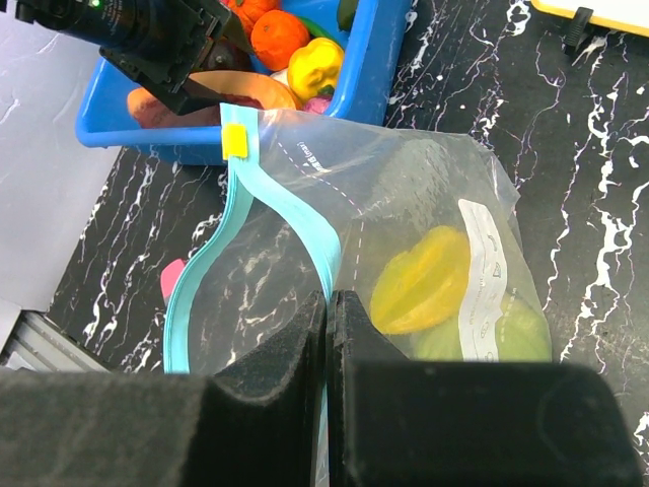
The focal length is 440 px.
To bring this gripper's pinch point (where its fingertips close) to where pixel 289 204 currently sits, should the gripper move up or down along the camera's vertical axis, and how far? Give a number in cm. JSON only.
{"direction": "up", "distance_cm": 3.3}

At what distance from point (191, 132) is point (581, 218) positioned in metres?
0.37

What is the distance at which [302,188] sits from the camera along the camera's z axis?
18.5 cm

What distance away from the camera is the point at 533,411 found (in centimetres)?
3.1

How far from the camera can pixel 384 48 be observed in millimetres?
438

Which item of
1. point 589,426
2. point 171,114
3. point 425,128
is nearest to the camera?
point 589,426

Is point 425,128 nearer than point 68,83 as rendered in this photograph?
Yes

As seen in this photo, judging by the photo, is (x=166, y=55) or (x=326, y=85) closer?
(x=166, y=55)

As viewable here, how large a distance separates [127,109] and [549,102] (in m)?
0.51

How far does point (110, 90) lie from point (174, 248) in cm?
21.6

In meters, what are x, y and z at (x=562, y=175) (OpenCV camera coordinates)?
(0.210, -0.061, 0.374)

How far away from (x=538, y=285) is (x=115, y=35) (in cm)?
39.6

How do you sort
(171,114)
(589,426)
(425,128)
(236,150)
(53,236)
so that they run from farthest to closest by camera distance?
(53,236) → (171,114) → (425,128) → (236,150) → (589,426)

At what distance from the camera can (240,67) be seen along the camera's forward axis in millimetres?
578

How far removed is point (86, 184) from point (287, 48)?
41.2cm

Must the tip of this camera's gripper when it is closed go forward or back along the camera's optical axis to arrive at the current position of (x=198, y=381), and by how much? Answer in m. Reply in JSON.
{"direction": "back", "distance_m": 0.108}

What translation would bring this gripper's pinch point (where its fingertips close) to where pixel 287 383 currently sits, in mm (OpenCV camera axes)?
(-8, 4, -76)

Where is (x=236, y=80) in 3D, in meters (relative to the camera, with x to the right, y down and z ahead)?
(-0.095, -0.177, 0.486)

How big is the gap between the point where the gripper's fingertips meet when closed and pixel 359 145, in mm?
97

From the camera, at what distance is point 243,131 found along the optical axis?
0.19 m

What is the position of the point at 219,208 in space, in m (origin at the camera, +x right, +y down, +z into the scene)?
(-0.134, -0.045, 0.577)

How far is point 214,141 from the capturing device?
0.43 metres

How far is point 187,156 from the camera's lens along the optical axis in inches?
21.98

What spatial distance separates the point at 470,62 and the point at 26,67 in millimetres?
595

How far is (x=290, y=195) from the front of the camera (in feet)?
0.55

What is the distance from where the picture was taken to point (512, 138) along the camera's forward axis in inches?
16.02

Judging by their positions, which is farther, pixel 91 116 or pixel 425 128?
pixel 91 116
